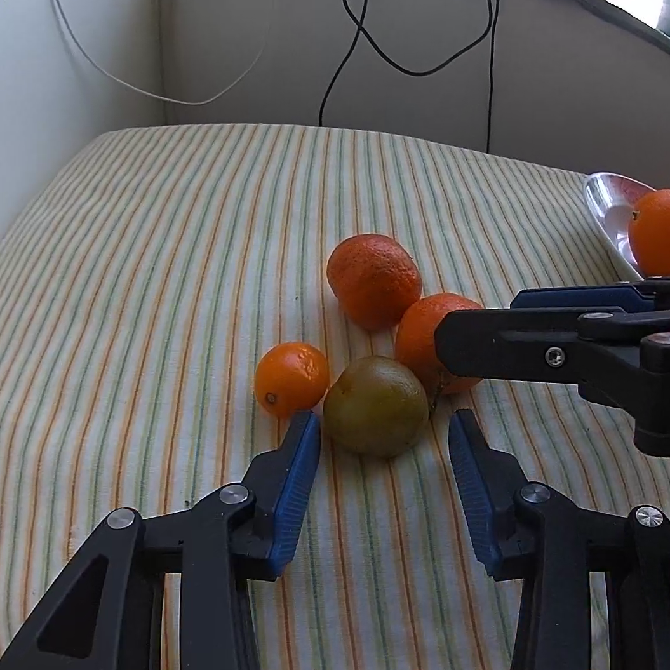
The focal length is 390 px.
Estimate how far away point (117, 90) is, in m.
0.257
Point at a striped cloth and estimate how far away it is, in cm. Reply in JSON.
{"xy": [91, 380], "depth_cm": 11.7}
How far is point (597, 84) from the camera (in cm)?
39.1
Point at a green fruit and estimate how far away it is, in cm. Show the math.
Location: (376, 406)
Endpoints: (332, 386), (422, 430)
Apparent size = √((422 - 332)² + (430 - 386)²) = 100 px
Actual size ≈ 3.1 cm
Distance from the camera = focal length × actual size / apparent size = 390 × 3.1 / 100 = 12.1 cm
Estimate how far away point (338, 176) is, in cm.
22.5
